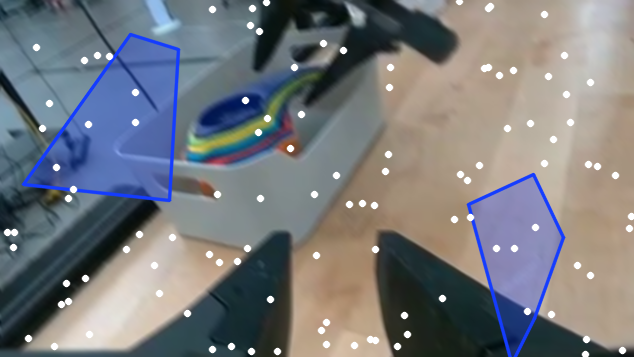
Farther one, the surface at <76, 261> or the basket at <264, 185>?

The farther one is the surface at <76, 261>.

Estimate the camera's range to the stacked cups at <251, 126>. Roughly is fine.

Around 31 cm.

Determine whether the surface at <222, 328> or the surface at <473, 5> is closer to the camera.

The surface at <222, 328> is closer to the camera.

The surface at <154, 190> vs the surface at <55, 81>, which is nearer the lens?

The surface at <154, 190>.

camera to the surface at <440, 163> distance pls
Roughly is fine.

Maybe 35 cm.

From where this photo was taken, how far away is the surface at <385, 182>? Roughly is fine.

I'd estimate 35 cm.

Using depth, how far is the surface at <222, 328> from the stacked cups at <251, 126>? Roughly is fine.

Approximately 26 cm.

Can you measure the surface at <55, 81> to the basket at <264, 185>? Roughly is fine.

Looks like 418 cm.

